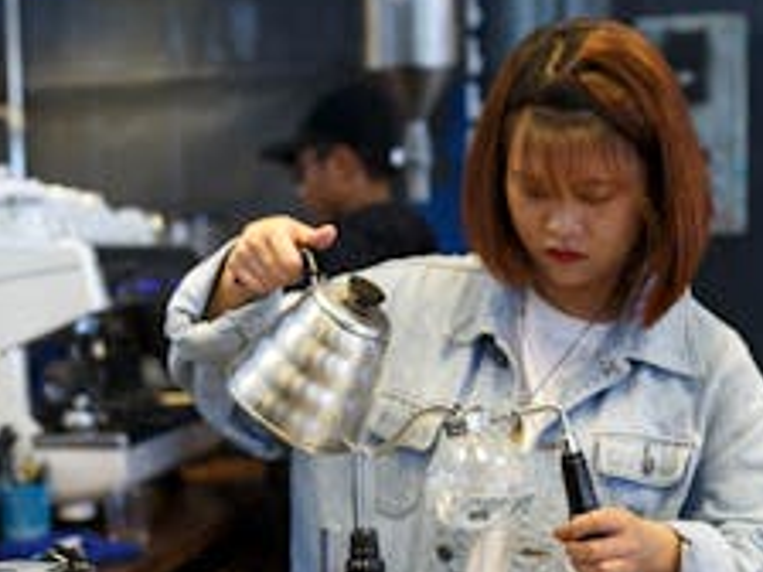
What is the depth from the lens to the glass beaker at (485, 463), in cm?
157.1
